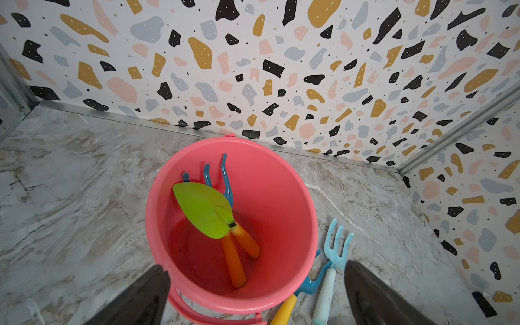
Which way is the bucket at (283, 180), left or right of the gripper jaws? Right, judging by the image.
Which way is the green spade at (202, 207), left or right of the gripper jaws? Left, judging by the image.
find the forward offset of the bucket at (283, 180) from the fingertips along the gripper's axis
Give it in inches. Around 7.5 inches forward.
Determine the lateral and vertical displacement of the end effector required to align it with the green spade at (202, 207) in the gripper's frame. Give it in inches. It's 2.9 inches left and 2.7 inches down in the gripper's frame.
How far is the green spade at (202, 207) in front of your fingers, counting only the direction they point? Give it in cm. Approximately 13.9 centimetres.
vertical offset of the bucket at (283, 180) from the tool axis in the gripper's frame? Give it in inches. The TCP, moving up or down in the gripper's frame to center on the bucket at (283, 180), needs to go 2.3 inches down.
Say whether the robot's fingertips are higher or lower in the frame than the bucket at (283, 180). In the frame, the robot's fingertips appear lower than the bucket at (283, 180).
